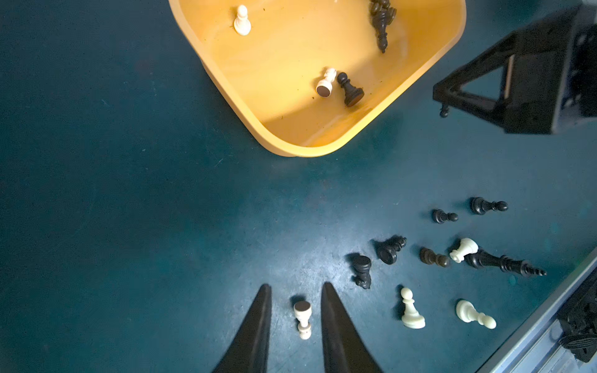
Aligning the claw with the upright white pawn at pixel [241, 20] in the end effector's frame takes 5 cm left and 13 cm up.
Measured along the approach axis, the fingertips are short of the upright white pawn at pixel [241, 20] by 17 cm.
